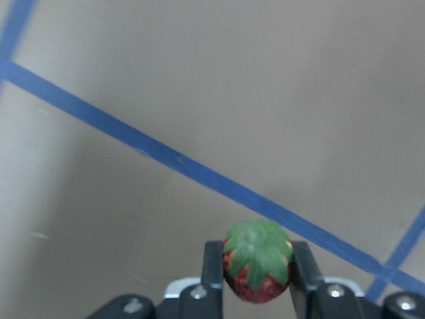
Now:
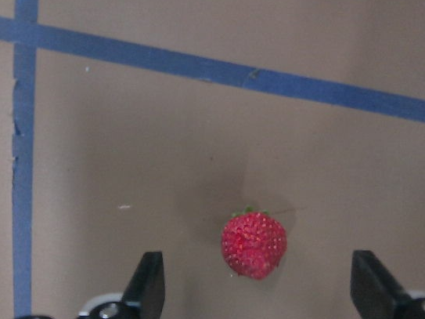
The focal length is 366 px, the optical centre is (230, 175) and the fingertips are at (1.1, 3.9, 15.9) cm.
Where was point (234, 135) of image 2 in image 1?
[153, 202]
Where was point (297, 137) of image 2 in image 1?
[204, 220]
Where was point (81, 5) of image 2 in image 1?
[53, 59]
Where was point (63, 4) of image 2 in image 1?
[38, 53]
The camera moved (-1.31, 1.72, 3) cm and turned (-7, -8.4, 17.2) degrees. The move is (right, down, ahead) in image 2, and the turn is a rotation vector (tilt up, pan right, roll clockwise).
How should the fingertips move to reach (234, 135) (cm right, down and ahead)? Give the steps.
In image 1: (153, 202)
Lens distortion: small
Corrected for the turn = (153, 202) rotated by (7, 8.4, -17.2) degrees = (212, 171)
Shift in y = 171 - 135 = 36 px
Pixels from centre = 171 - 175 = -4 px
Depth = (focal length · move down - pixels from centre · move ahead) / shift = (366 · 1.72 - (-4) · 3) / 36 = (629.52 - (-12)) / 36 = 641.52 / 36 = 17.8 cm
Right of the camera = (x - centre x) · depth / focal length = (234 - 230) · 17.8 / 366 = 0.2 cm
Down from the camera = (y - centre y) · depth / focal length = (135 - 175) · 17.8 / 366 = -1.9 cm
Offset = (right, down, depth) - fingertips = (0.2, -1.9, 17.8) - (1.1, 3.9, 15.9) = (-0.9, -5.8, 1.9) cm
If I closed now, would that point be between the fingertips? no
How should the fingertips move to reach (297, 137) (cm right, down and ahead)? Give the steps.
In image 1: (204, 220)
Lens distortion: small
Corrected for the turn = (204, 220) rotated by (7, 8.4, -17.2) degrees = (265, 173)
Shift in y = 173 - 137 = 36 px
Pixels from centre = 173 - 175 = -2 px
Depth = (focal length · move down - pixels from centre · move ahead) / shift = (366 · 1.72 - (-2) · 3) / 36 = (629.52 - (-6)) / 36 = 635.52 / 36 = 17.7 cm
Right of the camera = (x - centre x) · depth / focal length = (297 - 230) · 17.7 / 366 = 3.2 cm
Down from the camera = (y - centre y) · depth / focal length = (137 - 175) · 17.7 / 366 = -1.8 cm
Offset = (right, down, depth) - fingertips = (3.2, -1.8, 17.7) - (1.1, 3.9, 15.9) = (2.1, -5.7, 1.8) cm
If I closed now, would that point be between the fingertips? no
